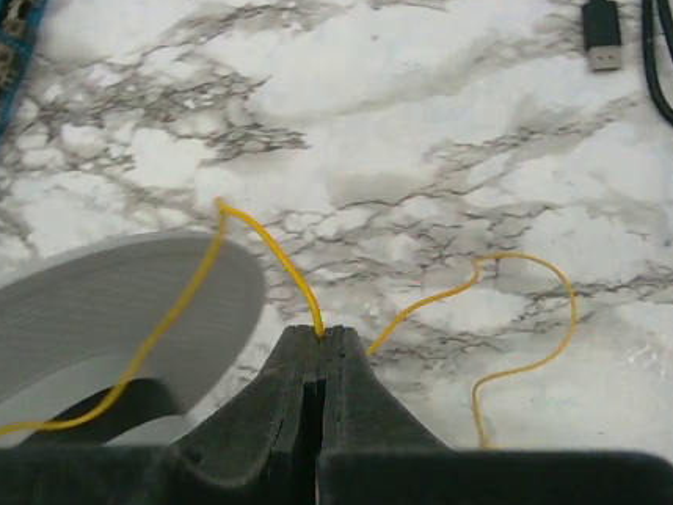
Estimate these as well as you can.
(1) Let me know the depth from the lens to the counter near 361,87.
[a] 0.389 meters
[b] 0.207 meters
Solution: [a] 0.389 meters
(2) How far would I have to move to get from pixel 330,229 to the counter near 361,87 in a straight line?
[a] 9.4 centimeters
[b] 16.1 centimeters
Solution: [a] 9.4 centimeters
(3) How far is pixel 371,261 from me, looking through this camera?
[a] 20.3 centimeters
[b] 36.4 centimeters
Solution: [b] 36.4 centimeters
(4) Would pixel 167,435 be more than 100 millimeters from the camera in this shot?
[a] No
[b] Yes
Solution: [b] Yes
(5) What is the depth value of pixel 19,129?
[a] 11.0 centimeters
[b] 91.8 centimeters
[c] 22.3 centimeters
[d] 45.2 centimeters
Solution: [d] 45.2 centimeters
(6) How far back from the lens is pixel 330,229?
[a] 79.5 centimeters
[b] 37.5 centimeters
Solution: [b] 37.5 centimeters
